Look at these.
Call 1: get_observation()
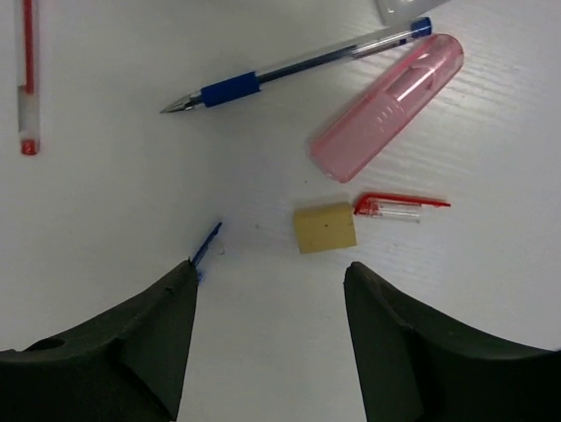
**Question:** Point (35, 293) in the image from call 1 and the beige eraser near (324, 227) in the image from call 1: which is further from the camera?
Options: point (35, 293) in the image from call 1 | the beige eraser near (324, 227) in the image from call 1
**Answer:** point (35, 293) in the image from call 1

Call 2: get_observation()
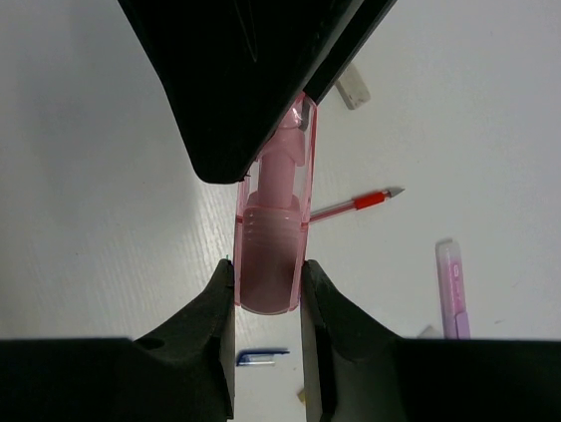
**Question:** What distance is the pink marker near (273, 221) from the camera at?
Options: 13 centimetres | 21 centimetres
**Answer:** 13 centimetres

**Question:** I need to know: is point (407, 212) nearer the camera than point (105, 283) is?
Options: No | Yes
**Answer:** No

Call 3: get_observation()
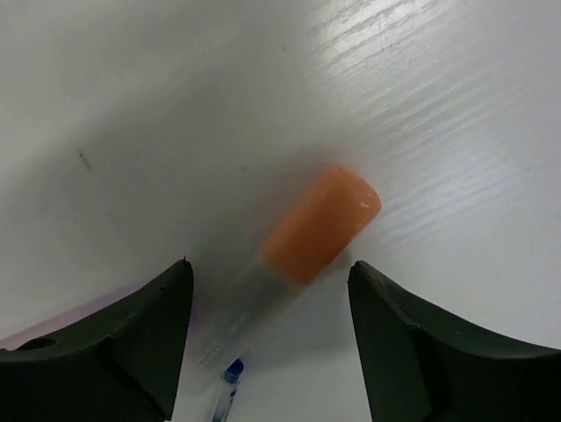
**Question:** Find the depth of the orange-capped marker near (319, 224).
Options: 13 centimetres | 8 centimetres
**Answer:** 13 centimetres

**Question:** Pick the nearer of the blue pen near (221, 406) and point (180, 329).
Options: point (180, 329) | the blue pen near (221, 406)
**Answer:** point (180, 329)

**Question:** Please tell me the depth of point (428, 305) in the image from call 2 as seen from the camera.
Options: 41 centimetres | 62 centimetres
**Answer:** 41 centimetres

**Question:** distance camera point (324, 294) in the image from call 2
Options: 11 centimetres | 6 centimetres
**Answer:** 11 centimetres

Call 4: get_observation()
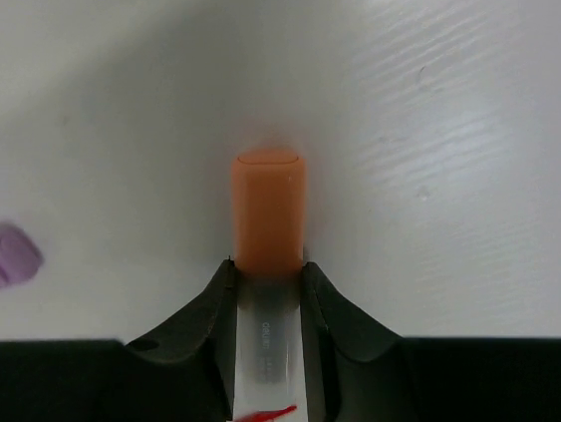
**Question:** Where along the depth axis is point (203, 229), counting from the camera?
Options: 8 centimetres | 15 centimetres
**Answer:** 15 centimetres

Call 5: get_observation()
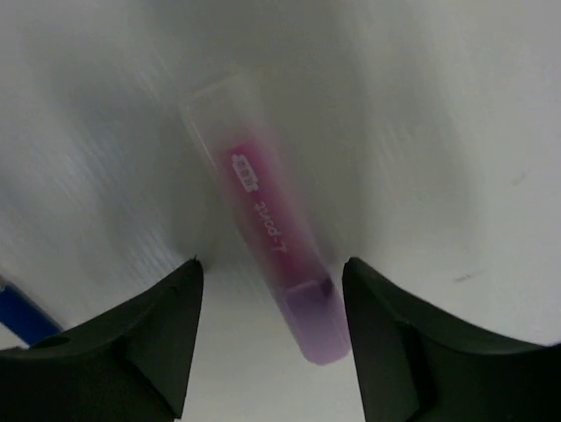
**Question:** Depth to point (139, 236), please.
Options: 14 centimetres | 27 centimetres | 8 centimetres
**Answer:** 14 centimetres

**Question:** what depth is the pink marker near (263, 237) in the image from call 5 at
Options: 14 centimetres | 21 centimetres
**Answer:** 14 centimetres

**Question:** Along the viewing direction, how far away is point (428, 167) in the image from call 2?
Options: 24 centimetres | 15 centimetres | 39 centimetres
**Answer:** 39 centimetres

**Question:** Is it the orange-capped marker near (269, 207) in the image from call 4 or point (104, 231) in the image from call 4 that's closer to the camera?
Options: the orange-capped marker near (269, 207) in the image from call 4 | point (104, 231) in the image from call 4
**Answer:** the orange-capped marker near (269, 207) in the image from call 4

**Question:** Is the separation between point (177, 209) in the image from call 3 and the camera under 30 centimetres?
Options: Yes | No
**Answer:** Yes

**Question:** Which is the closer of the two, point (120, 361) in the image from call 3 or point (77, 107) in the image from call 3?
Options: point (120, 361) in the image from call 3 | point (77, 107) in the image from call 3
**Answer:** point (120, 361) in the image from call 3

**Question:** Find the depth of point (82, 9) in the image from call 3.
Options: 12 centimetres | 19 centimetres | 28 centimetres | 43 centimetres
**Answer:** 12 centimetres

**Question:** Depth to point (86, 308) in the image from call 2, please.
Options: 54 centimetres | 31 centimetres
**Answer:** 31 centimetres

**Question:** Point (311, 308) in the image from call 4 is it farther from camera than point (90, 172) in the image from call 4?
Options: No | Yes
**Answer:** No

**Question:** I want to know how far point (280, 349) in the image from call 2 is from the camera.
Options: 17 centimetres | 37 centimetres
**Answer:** 37 centimetres

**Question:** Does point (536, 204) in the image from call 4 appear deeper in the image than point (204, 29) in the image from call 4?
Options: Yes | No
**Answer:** Yes

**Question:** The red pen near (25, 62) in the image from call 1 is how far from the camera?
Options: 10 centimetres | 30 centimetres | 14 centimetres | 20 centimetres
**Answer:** 20 centimetres

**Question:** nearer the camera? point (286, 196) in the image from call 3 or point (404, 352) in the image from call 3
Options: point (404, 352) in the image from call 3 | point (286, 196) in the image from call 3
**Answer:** point (404, 352) in the image from call 3

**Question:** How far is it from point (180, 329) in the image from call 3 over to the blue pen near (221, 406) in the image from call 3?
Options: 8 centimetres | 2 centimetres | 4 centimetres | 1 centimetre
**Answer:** 8 centimetres

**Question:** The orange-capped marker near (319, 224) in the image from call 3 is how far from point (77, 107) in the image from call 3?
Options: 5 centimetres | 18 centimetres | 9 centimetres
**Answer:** 9 centimetres

